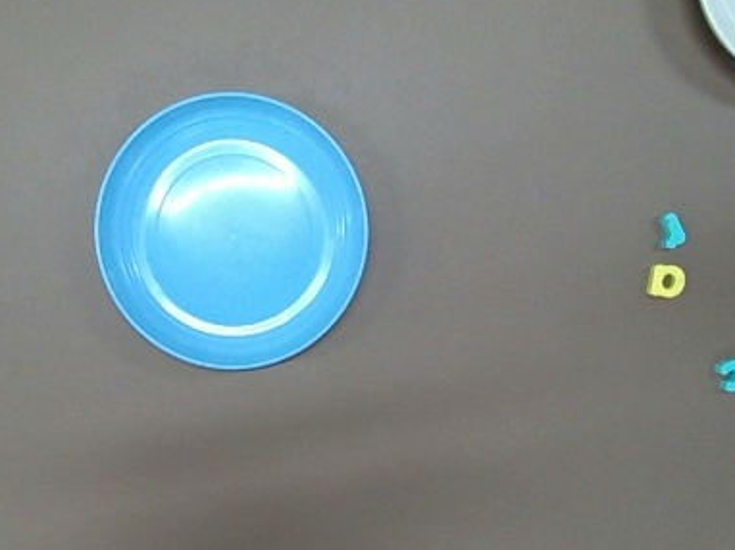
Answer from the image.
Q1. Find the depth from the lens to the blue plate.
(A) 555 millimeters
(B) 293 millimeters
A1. (A)

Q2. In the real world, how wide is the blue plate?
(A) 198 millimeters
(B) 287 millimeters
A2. (A)

